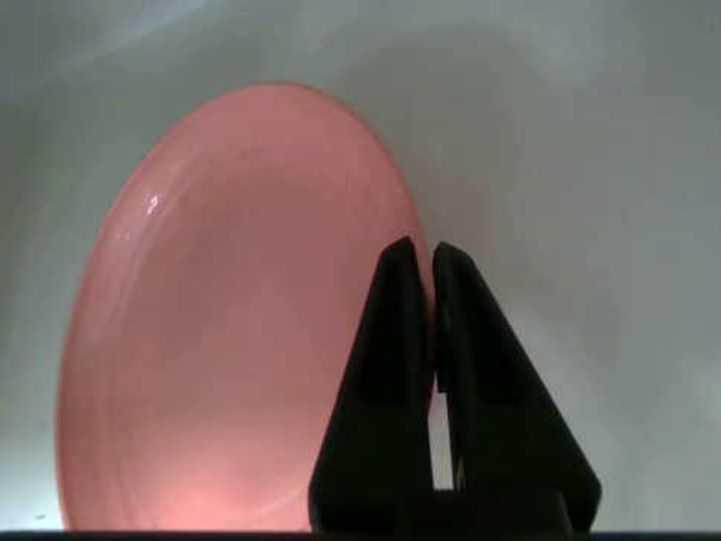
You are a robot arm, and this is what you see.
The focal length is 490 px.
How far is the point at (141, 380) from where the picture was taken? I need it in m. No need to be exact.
~0.18 meters
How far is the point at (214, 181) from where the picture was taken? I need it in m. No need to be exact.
~0.17 meters
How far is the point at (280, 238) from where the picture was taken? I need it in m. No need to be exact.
~0.16 meters
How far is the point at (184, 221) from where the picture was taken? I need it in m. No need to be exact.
~0.18 meters
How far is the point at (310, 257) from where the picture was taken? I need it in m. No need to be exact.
~0.15 meters
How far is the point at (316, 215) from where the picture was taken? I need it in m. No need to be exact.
~0.15 meters
